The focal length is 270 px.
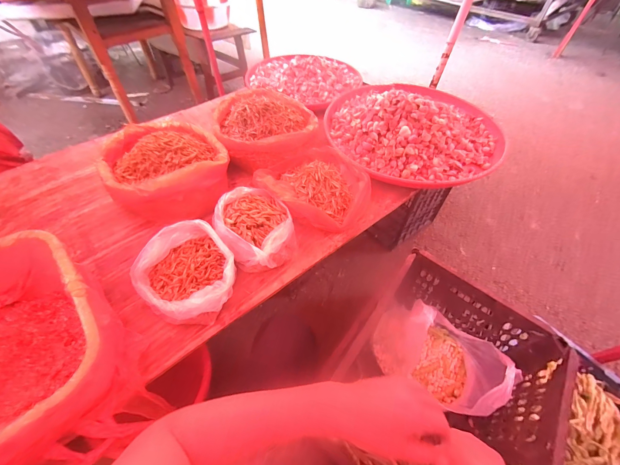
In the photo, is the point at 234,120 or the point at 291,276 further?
the point at 234,120

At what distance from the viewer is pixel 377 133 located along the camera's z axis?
85.5 cm

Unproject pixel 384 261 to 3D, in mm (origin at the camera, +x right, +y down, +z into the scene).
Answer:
(323, 124, 1175)

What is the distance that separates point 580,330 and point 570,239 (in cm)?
46.4

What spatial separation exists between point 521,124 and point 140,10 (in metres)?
2.417

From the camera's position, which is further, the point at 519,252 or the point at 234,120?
the point at 519,252

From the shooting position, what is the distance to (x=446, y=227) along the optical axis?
130.9cm

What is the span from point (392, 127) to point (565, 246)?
3.495 ft

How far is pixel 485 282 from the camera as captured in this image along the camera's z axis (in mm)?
1135

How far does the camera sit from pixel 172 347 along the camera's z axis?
0.534 metres

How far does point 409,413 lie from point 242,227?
1.624ft

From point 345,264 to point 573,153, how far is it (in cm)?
165.9

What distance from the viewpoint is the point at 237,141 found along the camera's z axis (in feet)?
2.593

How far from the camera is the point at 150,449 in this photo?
0.913 feet

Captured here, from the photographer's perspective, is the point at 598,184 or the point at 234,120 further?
the point at 598,184

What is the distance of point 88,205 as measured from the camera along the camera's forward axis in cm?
76.1

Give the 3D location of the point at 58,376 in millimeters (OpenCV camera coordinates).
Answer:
(-436, 250, 471)

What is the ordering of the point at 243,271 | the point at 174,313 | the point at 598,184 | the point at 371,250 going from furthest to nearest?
the point at 598,184 > the point at 371,250 > the point at 243,271 > the point at 174,313

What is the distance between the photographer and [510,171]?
156.9cm

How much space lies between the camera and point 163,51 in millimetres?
2186

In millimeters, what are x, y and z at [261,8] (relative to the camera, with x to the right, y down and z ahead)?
(-308, -1409, 1703)

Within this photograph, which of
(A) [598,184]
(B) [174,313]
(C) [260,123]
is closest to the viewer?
(B) [174,313]

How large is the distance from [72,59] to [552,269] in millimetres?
3234
